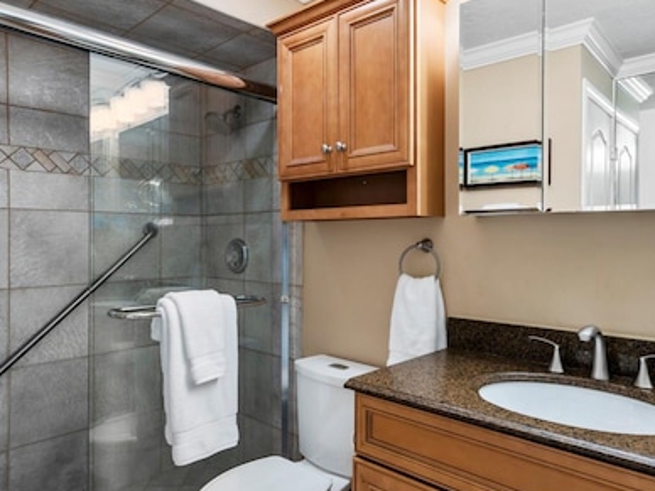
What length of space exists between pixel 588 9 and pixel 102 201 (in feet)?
5.46

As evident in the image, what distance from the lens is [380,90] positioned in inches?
67.4

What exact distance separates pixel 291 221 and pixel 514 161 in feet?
3.29

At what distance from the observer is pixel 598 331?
1.45 m

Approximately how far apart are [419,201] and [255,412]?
3.95 feet

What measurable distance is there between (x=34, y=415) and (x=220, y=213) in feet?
4.05

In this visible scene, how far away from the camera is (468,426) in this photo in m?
1.16

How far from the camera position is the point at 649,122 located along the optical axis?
1.35 metres

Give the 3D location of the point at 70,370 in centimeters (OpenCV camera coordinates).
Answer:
(-119, 58, 230)

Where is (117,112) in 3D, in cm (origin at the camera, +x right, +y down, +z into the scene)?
(-74, -47, 176)

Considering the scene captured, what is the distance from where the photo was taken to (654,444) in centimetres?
97

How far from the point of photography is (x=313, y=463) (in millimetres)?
1939

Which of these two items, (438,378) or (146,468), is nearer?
(438,378)

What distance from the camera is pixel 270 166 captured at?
2.25m

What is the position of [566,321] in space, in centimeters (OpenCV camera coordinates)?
(74, 24, 155)

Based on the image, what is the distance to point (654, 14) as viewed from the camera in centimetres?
136

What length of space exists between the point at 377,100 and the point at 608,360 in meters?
1.09

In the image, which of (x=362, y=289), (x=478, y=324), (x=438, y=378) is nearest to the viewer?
(x=438, y=378)

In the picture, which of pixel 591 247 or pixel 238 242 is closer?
pixel 591 247

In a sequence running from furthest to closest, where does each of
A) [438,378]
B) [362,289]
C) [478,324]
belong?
[362,289]
[478,324]
[438,378]

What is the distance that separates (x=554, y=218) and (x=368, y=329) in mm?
852

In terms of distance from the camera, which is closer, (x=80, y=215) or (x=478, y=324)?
(x=478, y=324)

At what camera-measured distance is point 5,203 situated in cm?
212
